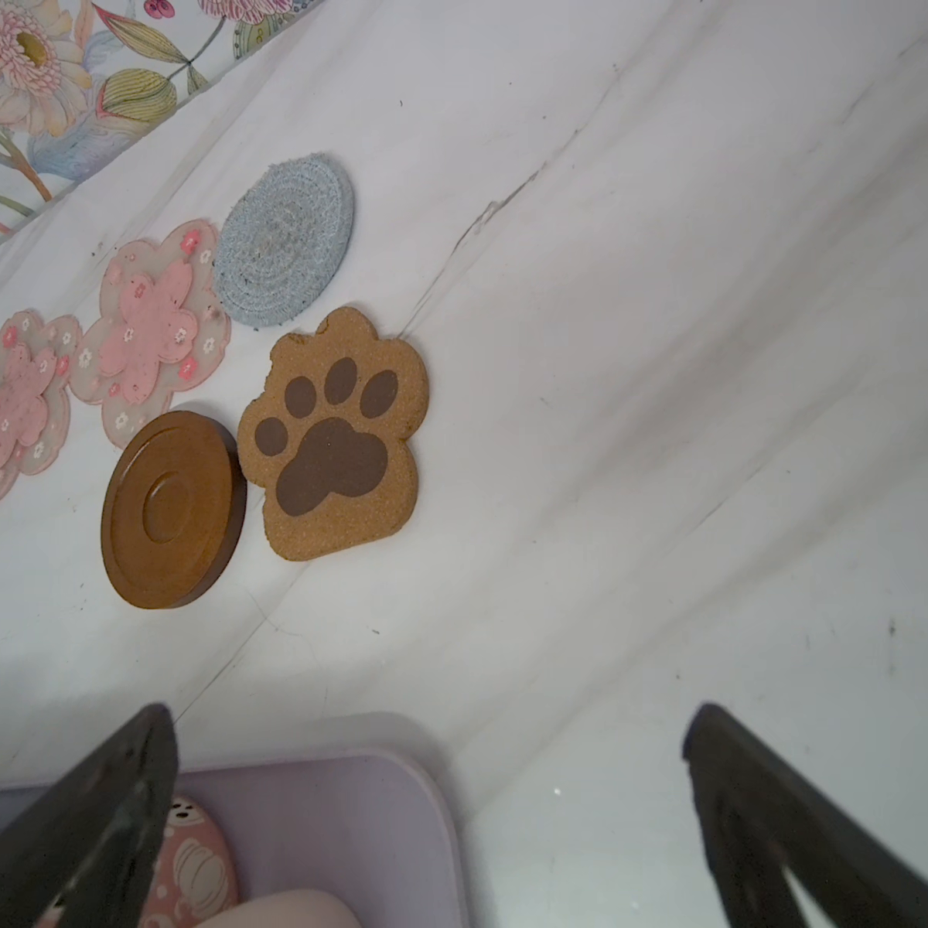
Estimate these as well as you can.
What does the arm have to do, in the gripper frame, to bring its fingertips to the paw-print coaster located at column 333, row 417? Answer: left by 4.5 cm, down by 2.5 cm, forward by 18.6 cm
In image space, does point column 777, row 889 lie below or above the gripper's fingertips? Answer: below
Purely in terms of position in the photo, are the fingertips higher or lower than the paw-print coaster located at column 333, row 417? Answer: lower
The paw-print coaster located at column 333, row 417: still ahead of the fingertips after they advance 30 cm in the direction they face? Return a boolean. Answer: false
